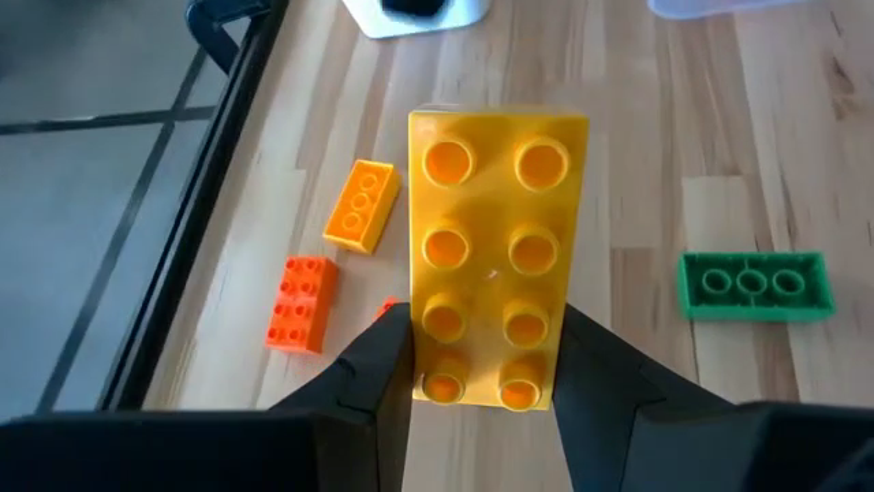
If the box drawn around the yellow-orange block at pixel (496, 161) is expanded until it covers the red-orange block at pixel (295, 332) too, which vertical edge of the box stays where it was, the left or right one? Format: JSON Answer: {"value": "right"}
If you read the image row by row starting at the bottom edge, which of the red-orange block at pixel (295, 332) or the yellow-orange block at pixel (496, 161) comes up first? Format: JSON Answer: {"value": "the red-orange block"}
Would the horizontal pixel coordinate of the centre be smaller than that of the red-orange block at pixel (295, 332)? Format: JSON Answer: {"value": "no"}
